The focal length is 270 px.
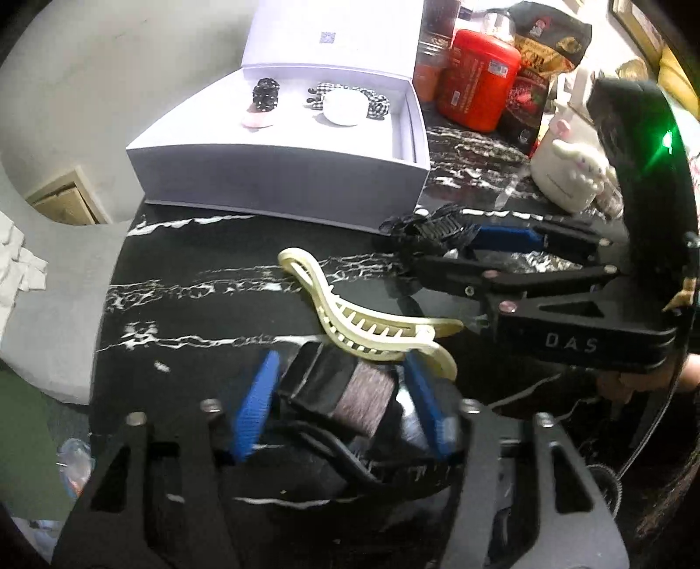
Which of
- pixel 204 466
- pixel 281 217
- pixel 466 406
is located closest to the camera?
pixel 204 466

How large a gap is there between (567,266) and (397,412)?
218 millimetres

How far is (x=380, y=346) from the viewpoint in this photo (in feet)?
0.408

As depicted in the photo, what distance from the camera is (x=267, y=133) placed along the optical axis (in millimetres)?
250

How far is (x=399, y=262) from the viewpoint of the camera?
0.568 ft

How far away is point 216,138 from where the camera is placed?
24.1cm

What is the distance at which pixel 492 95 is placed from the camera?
265 mm

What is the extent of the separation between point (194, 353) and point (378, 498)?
123 millimetres

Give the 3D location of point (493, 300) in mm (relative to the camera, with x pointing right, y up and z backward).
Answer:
(64, -9, -100)

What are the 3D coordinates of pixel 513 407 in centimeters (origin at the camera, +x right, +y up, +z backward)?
(10.4, -7.7, -12.5)

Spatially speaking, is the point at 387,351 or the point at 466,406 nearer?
the point at 466,406

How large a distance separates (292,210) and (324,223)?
0.96 inches

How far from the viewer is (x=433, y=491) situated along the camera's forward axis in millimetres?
100

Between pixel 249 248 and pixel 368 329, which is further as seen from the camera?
pixel 249 248

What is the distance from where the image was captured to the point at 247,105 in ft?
0.950

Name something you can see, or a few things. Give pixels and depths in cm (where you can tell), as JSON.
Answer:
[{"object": "red canister", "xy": [477, 83], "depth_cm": 25.7}, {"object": "open lilac box", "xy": [279, 174], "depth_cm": 15.6}, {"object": "white plush-like jar", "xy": [568, 171]}]

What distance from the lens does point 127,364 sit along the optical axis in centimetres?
11.8

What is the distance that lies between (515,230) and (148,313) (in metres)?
0.241
